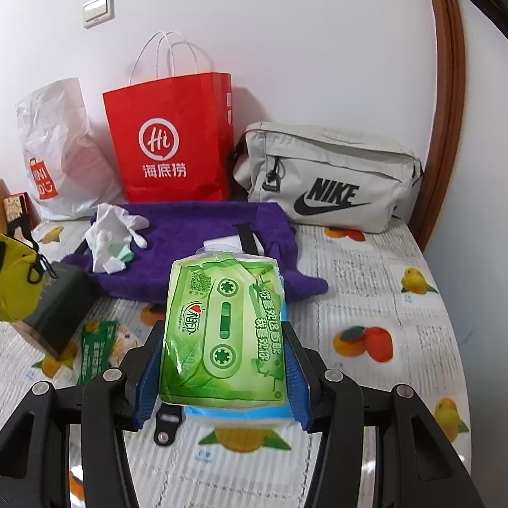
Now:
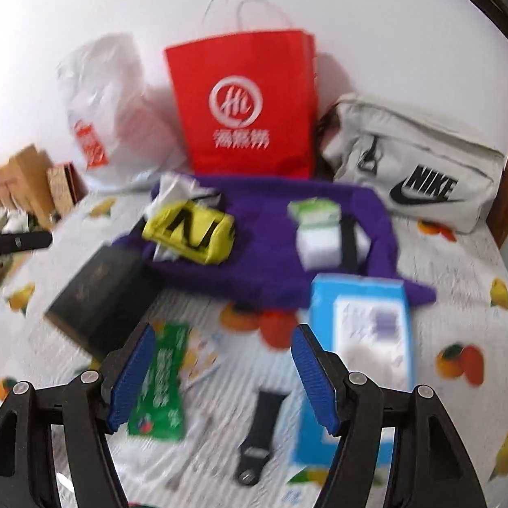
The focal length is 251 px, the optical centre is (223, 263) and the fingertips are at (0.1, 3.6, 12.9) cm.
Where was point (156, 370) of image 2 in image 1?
[92, 357]
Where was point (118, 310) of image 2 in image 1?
[64, 312]
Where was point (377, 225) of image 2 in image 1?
[274, 233]
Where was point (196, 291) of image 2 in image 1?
[124, 296]
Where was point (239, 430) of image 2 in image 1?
[156, 399]
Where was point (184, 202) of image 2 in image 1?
[116, 225]
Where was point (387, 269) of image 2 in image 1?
[281, 268]
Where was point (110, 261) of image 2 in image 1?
[57, 274]
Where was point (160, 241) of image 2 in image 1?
[97, 258]
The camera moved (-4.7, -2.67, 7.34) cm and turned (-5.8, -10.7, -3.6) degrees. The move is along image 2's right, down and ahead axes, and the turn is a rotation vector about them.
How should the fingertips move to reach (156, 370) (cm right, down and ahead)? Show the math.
Match in image 1: (92, 357)
Lens distortion: too large to triangulate
Depth by eye: about 22.5 cm
Right of the camera: about -6.5 cm
Down from the camera: about 10.6 cm
From the fingertips = (right, down, depth) - fingertips = (-6.5, 10.6, 22.5) - (0.1, 3.6, 12.9) = (-6.6, 7.0, 9.6) cm
Between the fingers? no
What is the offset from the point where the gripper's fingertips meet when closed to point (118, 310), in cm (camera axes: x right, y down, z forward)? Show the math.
Match in image 1: (64, 312)
Lens distortion: too large to triangulate
Depth by eye: about 23.4 cm
Right of the camera: about -10.5 cm
Down from the camera: about 4.7 cm
From the fingertips = (right, down, depth) - fingertips = (-10.5, 4.7, 23.4) - (0.1, 3.6, 12.9) = (-10.6, 1.1, 10.5) cm
Between the fingers? no
